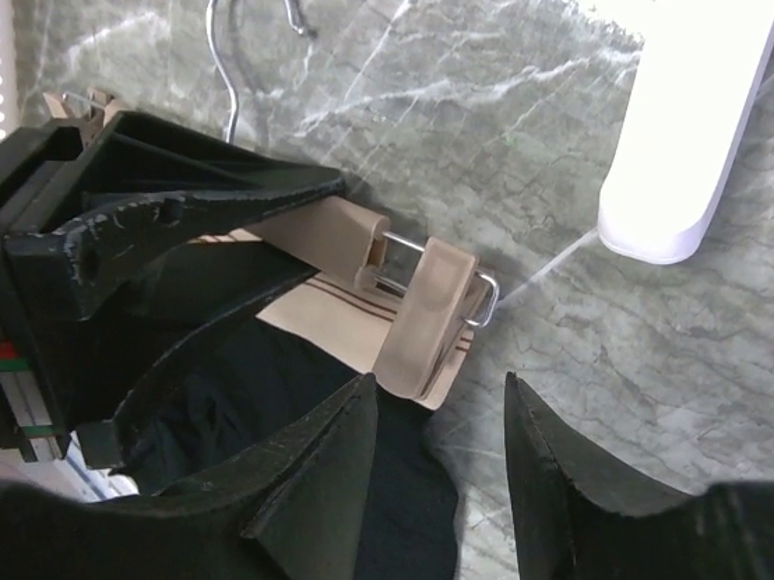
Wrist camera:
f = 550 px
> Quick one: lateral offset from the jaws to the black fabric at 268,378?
9.5 cm to the left or so.
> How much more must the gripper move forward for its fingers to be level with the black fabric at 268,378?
Around 7.9 cm to go.
